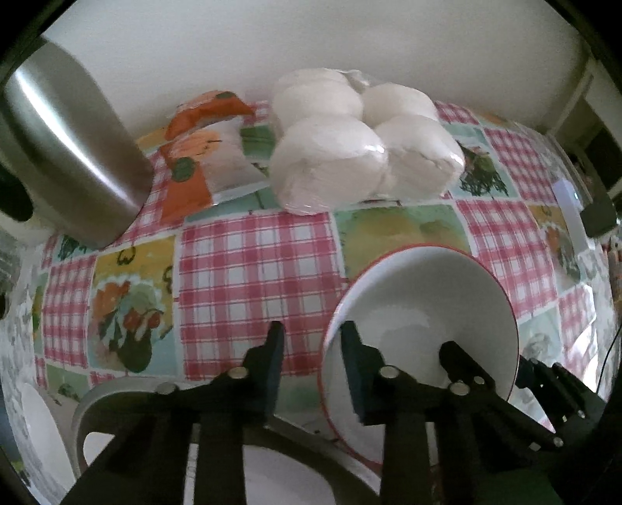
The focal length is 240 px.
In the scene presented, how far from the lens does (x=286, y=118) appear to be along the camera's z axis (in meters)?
0.141

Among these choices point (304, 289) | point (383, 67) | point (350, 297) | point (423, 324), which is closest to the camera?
point (350, 297)

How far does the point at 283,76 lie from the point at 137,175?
0.168m

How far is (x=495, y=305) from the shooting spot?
0.327 feet

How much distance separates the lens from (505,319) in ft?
0.310

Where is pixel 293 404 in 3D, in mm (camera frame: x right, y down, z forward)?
(-11, 91, 140)

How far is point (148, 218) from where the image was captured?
0.189 metres

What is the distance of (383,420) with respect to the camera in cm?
6.2

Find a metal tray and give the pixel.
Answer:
[115,400]

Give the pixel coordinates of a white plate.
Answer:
(280, 481)

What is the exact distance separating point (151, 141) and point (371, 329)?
33.4cm

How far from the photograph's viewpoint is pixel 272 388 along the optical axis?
0.081 meters

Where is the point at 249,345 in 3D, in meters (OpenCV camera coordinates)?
(-0.041, 0.053, 0.152)

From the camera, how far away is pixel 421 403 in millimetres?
60

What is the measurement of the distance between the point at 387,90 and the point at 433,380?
21.4cm

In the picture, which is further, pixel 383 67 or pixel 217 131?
pixel 383 67

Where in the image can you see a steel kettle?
[66,151]

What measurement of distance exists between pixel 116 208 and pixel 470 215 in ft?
1.088

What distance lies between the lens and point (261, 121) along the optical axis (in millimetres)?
225
